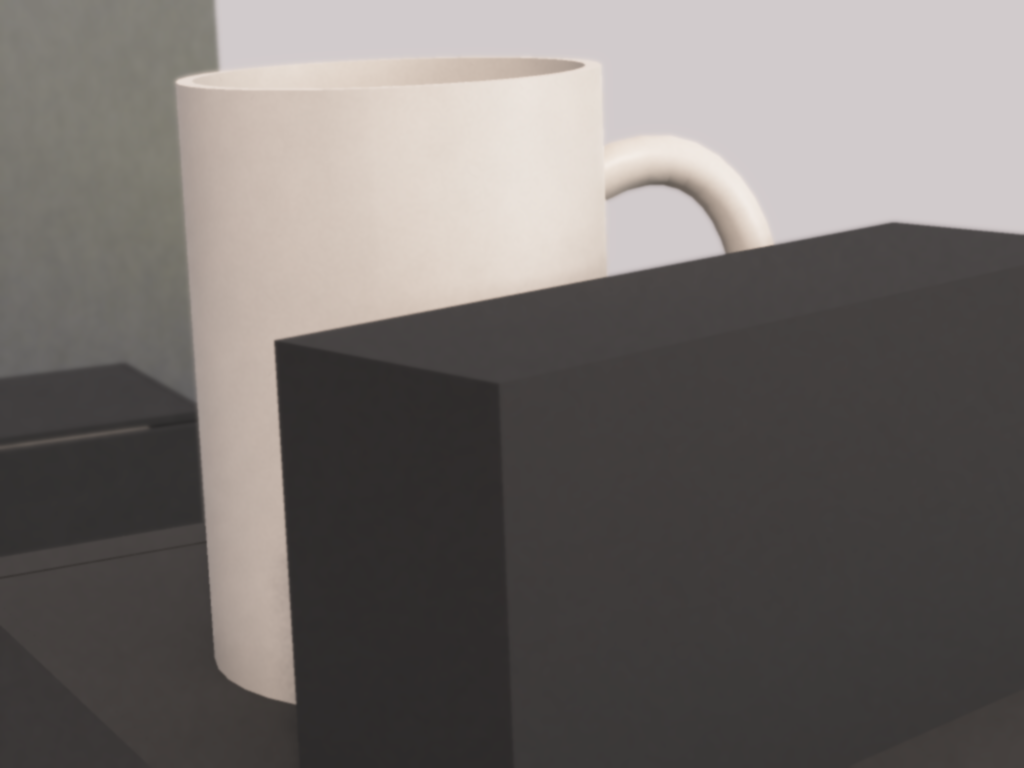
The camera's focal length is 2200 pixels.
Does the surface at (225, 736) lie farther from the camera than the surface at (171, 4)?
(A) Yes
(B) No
B
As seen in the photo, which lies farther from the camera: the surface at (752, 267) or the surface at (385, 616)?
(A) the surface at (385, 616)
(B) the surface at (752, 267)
B
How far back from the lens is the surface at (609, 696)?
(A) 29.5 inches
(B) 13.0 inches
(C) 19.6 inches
B
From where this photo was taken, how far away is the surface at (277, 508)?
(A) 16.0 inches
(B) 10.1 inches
A
